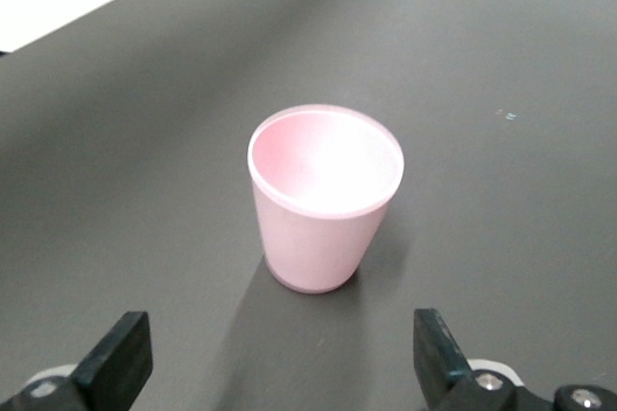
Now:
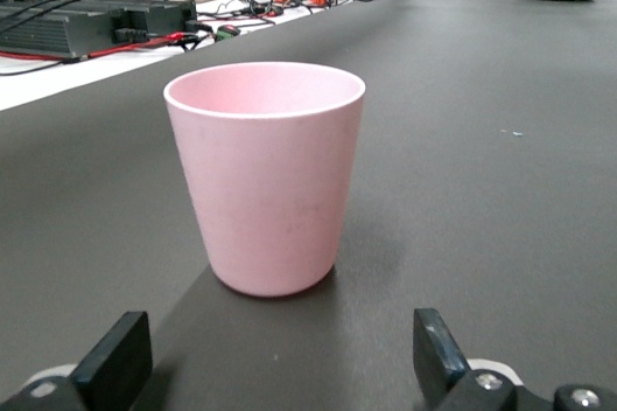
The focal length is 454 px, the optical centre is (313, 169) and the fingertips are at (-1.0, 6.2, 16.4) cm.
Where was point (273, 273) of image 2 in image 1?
[314, 270]
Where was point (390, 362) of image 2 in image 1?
[396, 355]
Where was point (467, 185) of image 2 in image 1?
[461, 179]
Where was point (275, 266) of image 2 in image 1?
[316, 263]
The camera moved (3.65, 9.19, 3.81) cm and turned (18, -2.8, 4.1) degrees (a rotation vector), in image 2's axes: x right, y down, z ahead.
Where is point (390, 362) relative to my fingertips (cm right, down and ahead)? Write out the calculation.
Match in image 1: (396, 355)
Lens distortion: small
Without the rotation = (396, 355) rotated by (-18, 2.8, -4.1) degrees = (462, 548)
Shift in y = 548 - 362 = 186 px
Pixels from centre = 548 - 169 = 379 px
Depth = (focal length * move down - pixels from centre * move ahead) / shift = (454 * 9.19 - 379 * 3.81) / 186 = (4172.26 - 1443.99) / 186 = 2728.27 / 186 = 14.7 cm
Right of the camera = (x - centre x) * depth / focal length = (390 - 313) * 14.7 / 454 = 2.5 cm
Down from the camera = (y - centre y) * depth / focal length = (362 - 169) * 14.7 / 454 = 6.2 cm
From the fingertips = (right, down, depth) - fingertips = (2.5, 6.2, 14.7) - (-1.0, 6.2, 16.4) = (3.5, 0.0, -1.7) cm
Between the fingers? maybe
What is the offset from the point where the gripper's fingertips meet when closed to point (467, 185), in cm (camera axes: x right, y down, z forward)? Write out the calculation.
Match in image 1: (461, 179)
Lens distortion: small
Without the rotation = (461, 179) rotated by (-18, 2.8, -4.1) degrees = (501, 316)
Shift in y = 316 - 185 = 131 px
Pixels from centre = 316 - 169 = 147 px
Depth = (focal length * move down - pixels from centre * move ahead) / shift = (454 * 9.19 - 147 * 3.81) / 131 = (4172.26 - 560.07) / 131 = 3612.19 / 131 = 27.6 cm
Right of the camera = (x - centre x) * depth / focal length = (467 - 313) * 27.6 / 454 = 9.4 cm
Down from the camera = (y - centre y) * depth / focal length = (185 - 169) * 27.6 / 454 = 1.0 cm
From the fingertips = (right, down, depth) - fingertips = (9.4, 1.0, 27.6) - (-1.0, 6.2, 16.4) = (10.4, -5.2, 11.2) cm
Between the fingers? no
